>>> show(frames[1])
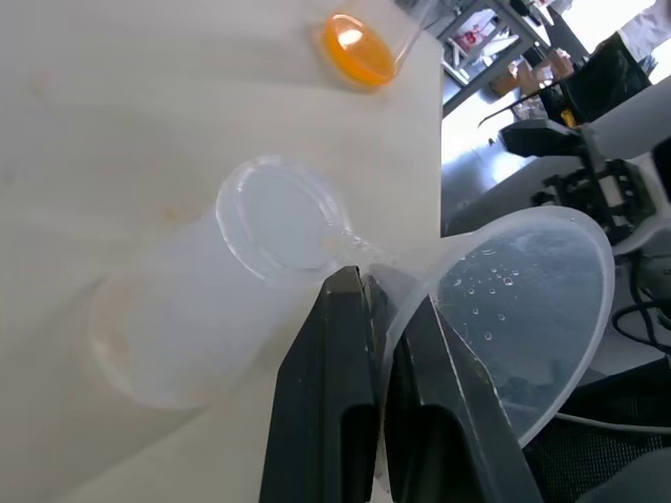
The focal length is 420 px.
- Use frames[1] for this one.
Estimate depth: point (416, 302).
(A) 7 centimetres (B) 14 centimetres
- (A) 7 centimetres
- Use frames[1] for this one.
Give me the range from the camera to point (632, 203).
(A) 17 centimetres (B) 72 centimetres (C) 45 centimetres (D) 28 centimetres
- (D) 28 centimetres
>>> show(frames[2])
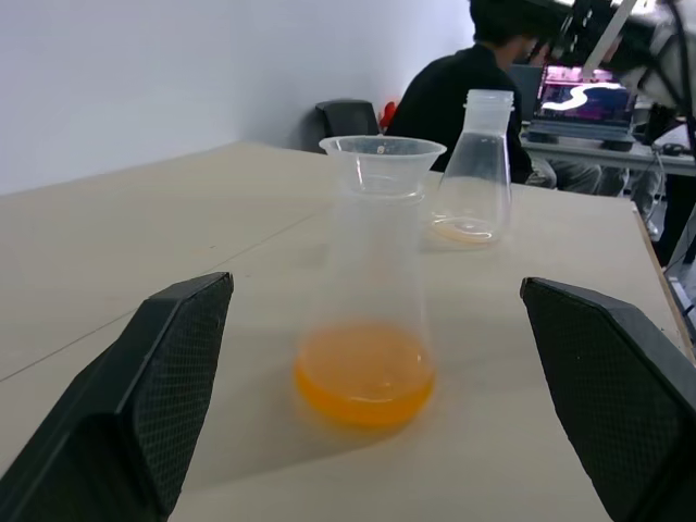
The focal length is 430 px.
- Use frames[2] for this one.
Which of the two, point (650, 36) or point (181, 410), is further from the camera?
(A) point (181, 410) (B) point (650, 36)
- (B) point (650, 36)
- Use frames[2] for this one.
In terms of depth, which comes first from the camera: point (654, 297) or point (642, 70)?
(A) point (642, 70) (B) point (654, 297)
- (A) point (642, 70)
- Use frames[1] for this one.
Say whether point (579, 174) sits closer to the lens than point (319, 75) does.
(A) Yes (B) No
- (A) Yes
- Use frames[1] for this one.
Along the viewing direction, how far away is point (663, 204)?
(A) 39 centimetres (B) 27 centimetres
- (B) 27 centimetres
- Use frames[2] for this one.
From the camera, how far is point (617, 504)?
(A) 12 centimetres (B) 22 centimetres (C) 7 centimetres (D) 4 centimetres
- (C) 7 centimetres
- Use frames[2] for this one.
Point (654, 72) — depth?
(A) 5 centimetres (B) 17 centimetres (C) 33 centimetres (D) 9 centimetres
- (C) 33 centimetres
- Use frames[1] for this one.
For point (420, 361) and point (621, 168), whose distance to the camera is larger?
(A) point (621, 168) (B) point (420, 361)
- (A) point (621, 168)
